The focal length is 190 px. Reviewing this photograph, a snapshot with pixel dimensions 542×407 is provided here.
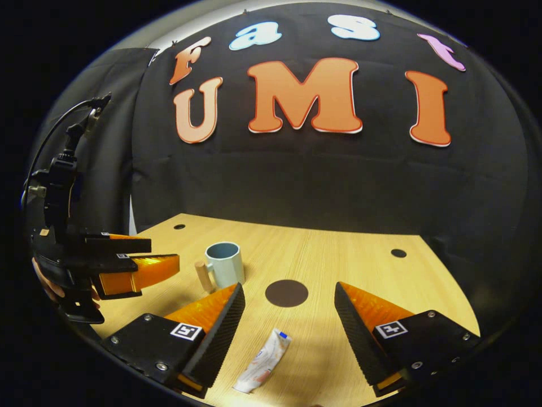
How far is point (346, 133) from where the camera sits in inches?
17.67

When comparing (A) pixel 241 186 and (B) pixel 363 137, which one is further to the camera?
(A) pixel 241 186

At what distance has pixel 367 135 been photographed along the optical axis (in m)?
0.428

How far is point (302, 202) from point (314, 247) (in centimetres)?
17.4

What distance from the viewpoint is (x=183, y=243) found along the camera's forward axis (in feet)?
1.987

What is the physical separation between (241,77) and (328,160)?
0.458 m

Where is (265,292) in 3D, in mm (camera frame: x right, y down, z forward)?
(-17, 227, 360)

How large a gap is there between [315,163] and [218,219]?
496 millimetres

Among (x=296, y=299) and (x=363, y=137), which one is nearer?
(x=296, y=299)

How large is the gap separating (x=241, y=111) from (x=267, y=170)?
0.258 metres

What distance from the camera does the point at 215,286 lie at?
0.379 meters

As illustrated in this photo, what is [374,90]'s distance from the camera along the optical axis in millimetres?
356

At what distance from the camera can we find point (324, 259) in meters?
0.462

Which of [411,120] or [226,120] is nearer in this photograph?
[411,120]

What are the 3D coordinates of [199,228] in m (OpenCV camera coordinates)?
(-0.307, 0.119, 0.718)

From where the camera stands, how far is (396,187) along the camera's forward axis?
45.6 cm

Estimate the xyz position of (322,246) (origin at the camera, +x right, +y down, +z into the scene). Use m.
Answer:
(0.158, 0.153, 0.529)

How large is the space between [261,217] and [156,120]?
0.760m

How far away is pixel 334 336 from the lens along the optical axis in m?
0.219

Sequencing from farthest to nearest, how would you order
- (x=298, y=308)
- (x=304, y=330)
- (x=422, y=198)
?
(x=422, y=198), (x=298, y=308), (x=304, y=330)

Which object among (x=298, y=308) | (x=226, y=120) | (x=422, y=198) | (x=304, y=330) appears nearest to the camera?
(x=304, y=330)

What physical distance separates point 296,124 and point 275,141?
0.090 m

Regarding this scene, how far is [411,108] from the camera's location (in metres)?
0.329
